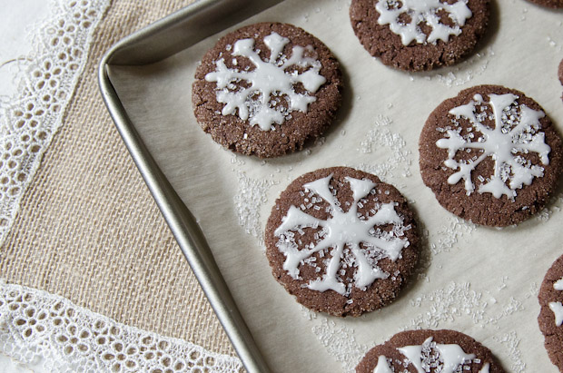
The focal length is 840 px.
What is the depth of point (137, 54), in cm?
40.1
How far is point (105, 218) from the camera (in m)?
0.41
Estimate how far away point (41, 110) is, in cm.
42.3
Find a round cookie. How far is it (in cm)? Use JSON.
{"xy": [341, 241], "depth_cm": 38.1}
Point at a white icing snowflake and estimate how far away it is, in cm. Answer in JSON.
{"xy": [342, 238], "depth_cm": 38.1}
